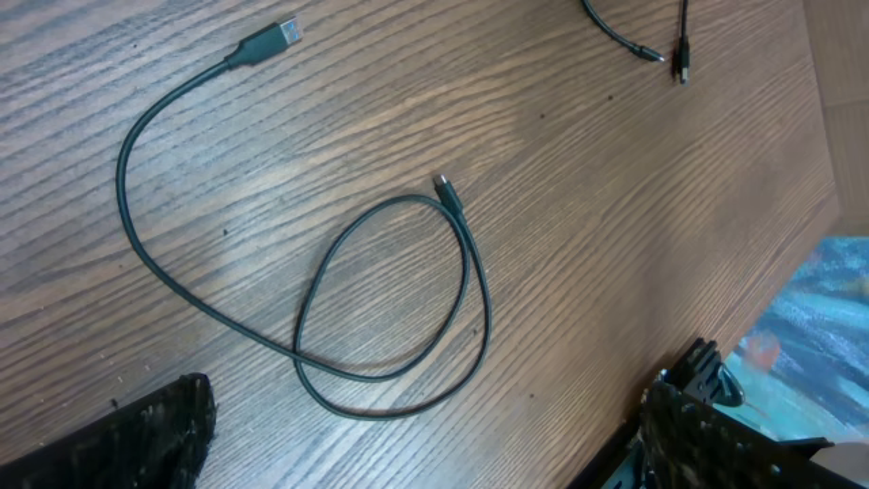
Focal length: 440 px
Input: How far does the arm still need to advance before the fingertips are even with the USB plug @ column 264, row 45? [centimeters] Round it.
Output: Roughly 21 cm ahead of the tips.
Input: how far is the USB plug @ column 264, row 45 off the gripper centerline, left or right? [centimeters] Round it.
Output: About 10 cm to the left.
